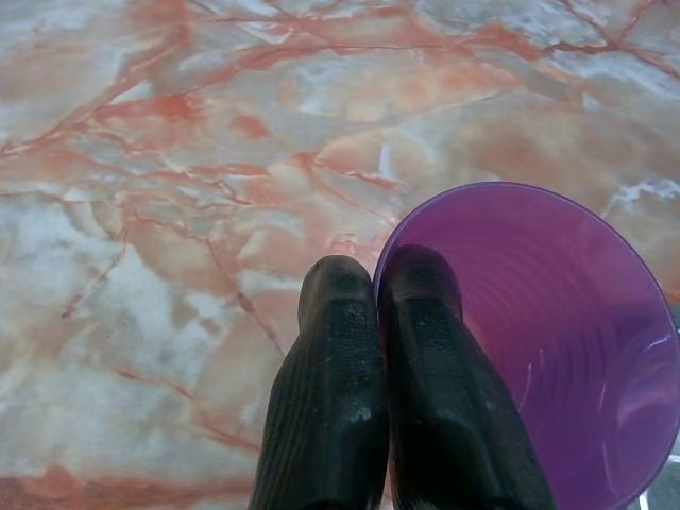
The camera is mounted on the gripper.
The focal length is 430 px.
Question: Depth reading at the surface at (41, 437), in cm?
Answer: 17.3

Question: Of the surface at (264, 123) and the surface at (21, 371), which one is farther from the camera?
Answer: surface at (264, 123)

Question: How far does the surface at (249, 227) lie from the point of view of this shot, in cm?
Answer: 24.3

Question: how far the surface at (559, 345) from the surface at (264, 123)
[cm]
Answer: 23.4

